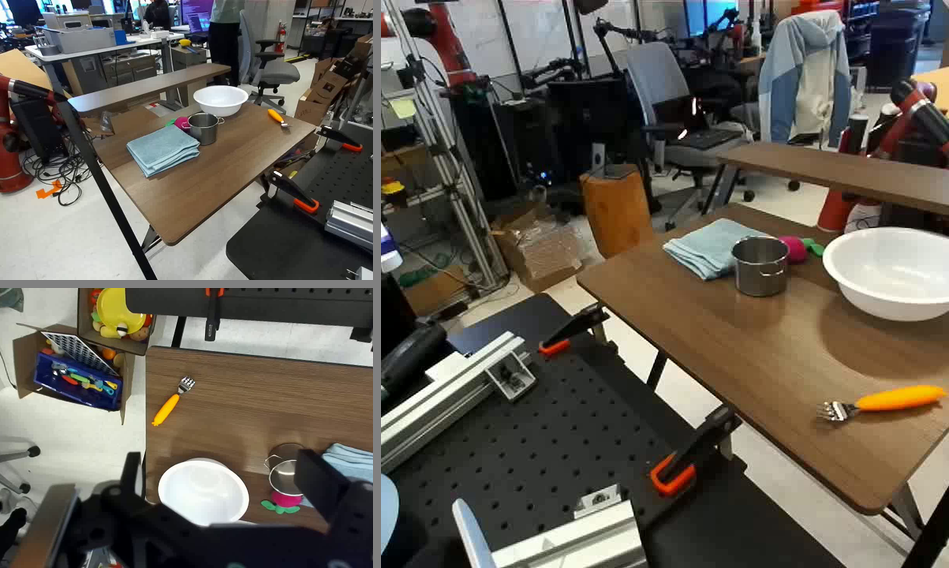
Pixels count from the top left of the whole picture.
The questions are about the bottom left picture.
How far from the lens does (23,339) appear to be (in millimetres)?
1166

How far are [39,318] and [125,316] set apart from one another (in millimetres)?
654

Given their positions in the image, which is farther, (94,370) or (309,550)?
(94,370)

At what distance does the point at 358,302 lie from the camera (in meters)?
0.483

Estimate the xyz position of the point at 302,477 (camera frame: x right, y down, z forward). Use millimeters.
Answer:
(63, 27, 159)

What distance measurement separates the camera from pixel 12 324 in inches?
56.50

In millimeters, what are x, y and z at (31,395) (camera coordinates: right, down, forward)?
(-943, -197, 1684)

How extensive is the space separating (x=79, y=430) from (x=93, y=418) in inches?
6.28

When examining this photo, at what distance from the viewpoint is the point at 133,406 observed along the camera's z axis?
1572mm

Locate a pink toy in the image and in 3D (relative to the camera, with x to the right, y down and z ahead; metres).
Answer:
(286, 500), at (0.232, 0.168, 0.679)

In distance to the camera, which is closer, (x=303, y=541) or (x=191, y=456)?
(x=303, y=541)

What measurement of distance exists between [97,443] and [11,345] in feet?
2.365

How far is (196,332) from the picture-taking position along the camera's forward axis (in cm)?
125.4

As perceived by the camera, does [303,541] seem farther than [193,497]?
No

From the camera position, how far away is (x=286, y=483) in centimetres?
66.1

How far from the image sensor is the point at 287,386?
58.5 centimetres

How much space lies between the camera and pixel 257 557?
81 millimetres

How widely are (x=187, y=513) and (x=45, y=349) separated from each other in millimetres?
1007
